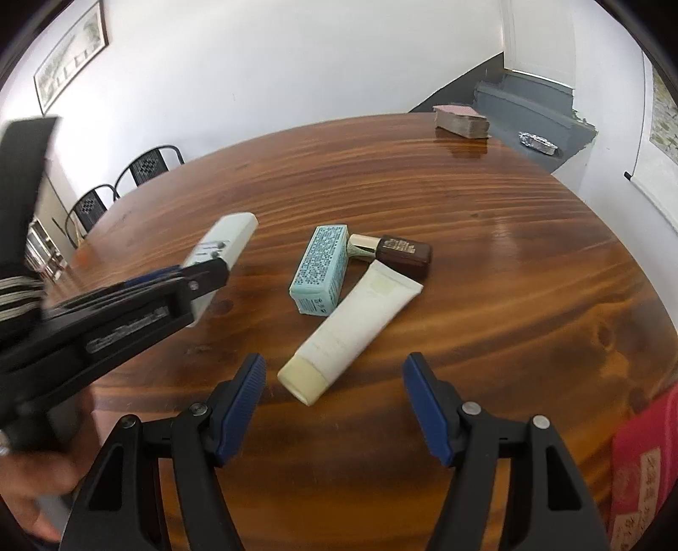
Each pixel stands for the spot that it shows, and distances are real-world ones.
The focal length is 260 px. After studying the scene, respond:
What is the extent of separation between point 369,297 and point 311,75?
1672mm

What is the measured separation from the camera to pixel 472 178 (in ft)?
0.85

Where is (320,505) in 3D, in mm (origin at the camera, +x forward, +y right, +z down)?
(93, -6, 102)

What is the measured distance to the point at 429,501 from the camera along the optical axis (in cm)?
8.6

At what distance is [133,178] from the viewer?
1.29 metres

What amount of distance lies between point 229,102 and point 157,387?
1.76m

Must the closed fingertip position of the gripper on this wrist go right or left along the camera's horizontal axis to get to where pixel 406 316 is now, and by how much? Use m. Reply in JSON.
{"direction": "right", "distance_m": 0.043}

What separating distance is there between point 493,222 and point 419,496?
0.22m

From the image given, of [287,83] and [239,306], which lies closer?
[239,306]

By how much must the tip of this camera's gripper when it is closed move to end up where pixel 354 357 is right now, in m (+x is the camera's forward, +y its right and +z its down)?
(0.003, 0.010, -0.001)

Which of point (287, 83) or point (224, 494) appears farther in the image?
point (287, 83)

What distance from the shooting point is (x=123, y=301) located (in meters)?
0.06

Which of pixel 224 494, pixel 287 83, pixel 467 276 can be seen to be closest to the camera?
pixel 224 494

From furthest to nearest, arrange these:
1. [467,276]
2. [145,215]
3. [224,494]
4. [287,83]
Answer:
[287,83] > [145,215] > [467,276] > [224,494]

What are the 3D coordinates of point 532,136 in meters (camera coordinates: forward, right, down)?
(0.729, 0.860, -0.662)

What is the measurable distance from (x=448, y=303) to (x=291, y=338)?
102 mm

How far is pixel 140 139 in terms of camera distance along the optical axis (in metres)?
1.27

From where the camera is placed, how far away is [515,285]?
15.6 cm

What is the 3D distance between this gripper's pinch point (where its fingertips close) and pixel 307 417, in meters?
0.03

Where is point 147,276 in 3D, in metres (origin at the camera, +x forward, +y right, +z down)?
(0.141, -0.124, -0.009)

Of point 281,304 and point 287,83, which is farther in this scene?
point 287,83

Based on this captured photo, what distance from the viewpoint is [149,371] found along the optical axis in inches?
6.11

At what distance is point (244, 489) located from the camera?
0.10 m

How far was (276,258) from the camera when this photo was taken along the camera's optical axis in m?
0.21

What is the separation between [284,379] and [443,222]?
0.599 ft

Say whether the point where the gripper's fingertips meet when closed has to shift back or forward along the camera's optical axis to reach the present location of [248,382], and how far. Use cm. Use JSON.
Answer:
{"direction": "back", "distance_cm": 3.4}

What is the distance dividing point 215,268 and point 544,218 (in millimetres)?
302
